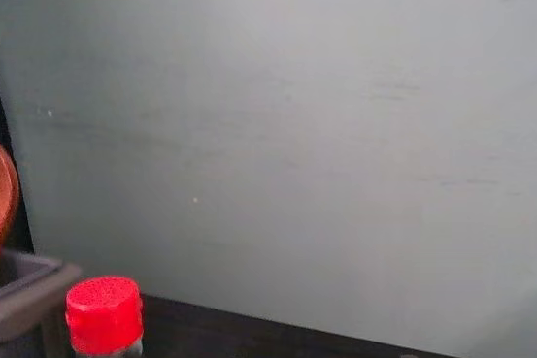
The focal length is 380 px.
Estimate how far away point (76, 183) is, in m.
0.816
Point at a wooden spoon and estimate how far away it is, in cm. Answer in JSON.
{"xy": [1, 177], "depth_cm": 20.4}
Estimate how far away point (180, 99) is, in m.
0.707
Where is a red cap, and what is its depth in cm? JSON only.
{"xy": [103, 314], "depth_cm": 15.4}
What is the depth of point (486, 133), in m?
0.615
